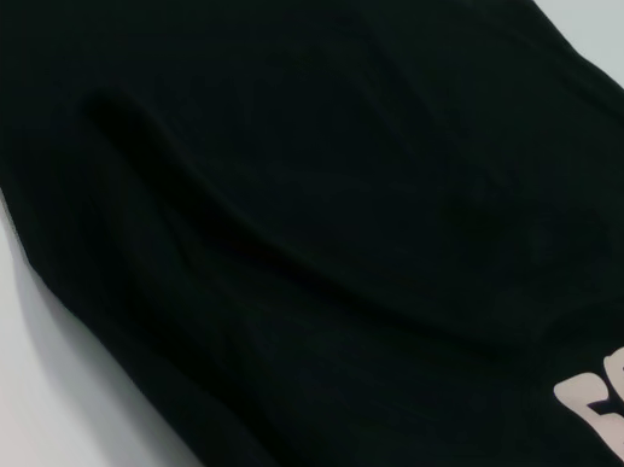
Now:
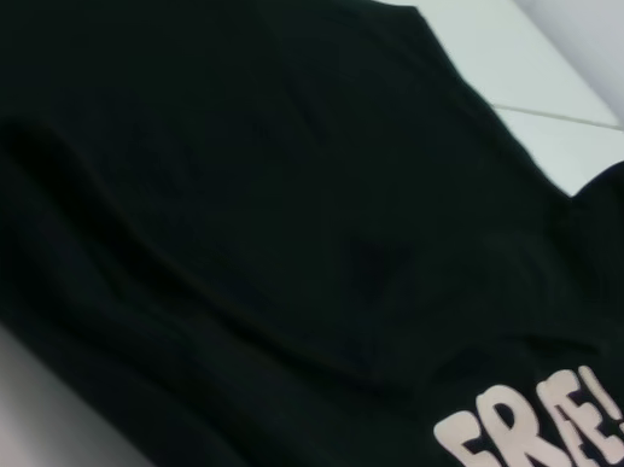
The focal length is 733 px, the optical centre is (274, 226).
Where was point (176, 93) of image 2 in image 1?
[349, 158]
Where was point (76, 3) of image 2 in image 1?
[243, 77]
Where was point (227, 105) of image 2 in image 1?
[402, 165]
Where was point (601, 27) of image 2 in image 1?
out of view
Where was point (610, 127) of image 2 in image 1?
out of view
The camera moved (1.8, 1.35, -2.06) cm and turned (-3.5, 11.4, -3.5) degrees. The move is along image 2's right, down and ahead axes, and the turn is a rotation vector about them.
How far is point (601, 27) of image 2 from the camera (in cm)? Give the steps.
Same point in image 1: out of view, so can't triangulate
Depth by eye ~ 90.6 cm
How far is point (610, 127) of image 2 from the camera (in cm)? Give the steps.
Same point in image 1: out of view, so can't triangulate
Depth by eye ~ 86.5 cm
